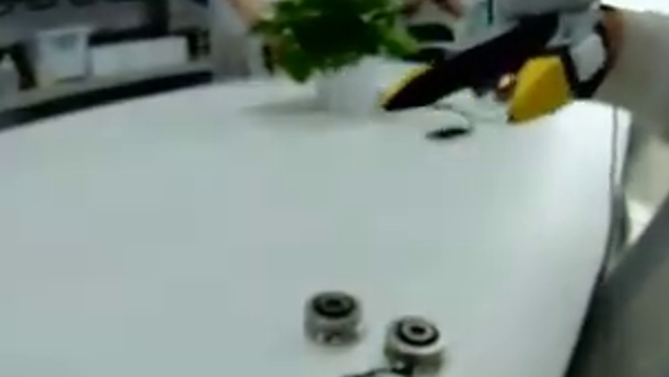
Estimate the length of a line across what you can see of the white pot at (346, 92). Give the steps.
True size: about 14.4 cm
Edges: (319, 103), (380, 82)
Size in the image = sqrt((380 - 319)^2 + (103 - 82)^2) = 65 px
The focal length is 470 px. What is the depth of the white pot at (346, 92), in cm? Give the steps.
Depth = focal length * true size / size in the image = 470 * 14.4 / 65 = 104.1 cm
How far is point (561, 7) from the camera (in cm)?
25.7
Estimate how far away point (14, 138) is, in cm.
93.7
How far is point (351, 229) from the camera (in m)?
0.48
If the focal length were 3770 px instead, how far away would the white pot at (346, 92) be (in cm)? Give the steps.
Depth = focal length * true size / size in the image = 3770 * 14.4 / 65 = 835.2 cm
